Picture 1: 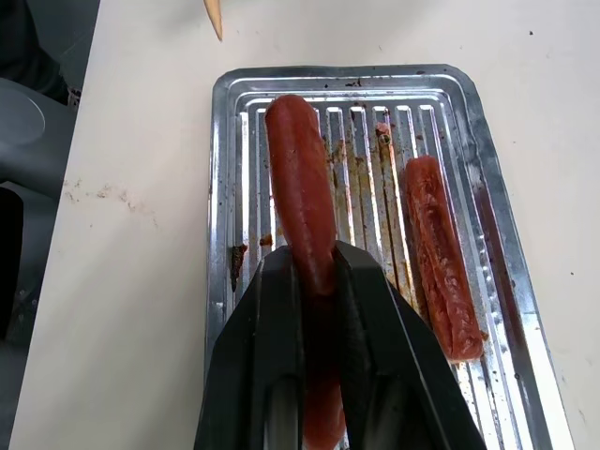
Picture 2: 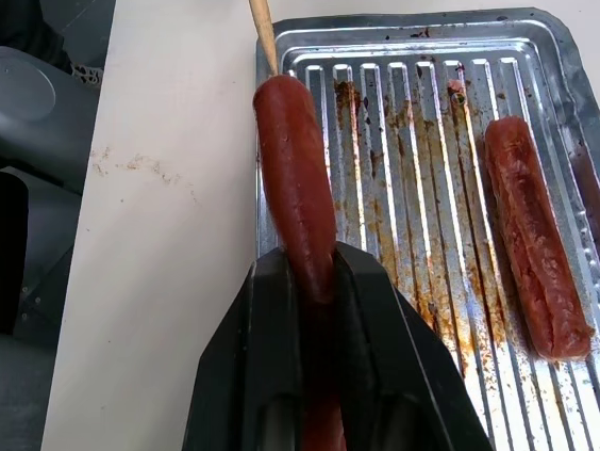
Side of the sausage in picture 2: right.
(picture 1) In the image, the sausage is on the right.
